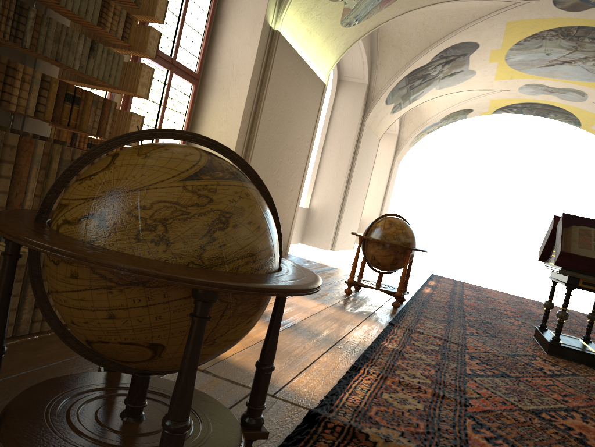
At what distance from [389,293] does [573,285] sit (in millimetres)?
2560

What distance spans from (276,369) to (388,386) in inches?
35.2

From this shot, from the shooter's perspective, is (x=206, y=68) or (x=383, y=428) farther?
(x=206, y=68)

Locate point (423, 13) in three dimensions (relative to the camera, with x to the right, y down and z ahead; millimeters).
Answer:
(3322, -5777, 13543)

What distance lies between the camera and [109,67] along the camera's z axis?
13.2 feet

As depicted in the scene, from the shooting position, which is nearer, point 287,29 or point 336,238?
point 287,29

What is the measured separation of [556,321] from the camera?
11.2 metres

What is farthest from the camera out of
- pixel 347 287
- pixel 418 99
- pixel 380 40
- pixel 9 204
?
pixel 418 99

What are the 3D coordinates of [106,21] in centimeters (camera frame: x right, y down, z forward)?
(-142, -157, 382)

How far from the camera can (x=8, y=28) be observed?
3177 millimetres

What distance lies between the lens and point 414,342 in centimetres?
582

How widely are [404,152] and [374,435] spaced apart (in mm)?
22541

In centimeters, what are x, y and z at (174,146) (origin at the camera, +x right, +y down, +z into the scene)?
(-46, -33, 194)

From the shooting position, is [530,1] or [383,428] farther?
[530,1]

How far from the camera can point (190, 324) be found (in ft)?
5.74

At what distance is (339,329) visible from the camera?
5.72 m

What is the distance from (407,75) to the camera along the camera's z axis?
1574 centimetres

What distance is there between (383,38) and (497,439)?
43.6ft

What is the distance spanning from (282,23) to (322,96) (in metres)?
3.06

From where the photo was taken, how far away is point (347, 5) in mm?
10142

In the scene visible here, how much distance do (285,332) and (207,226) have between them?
11.4ft

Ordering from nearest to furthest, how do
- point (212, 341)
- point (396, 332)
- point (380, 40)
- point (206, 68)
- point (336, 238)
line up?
1. point (212, 341)
2. point (396, 332)
3. point (206, 68)
4. point (380, 40)
5. point (336, 238)

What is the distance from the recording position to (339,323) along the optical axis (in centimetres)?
599
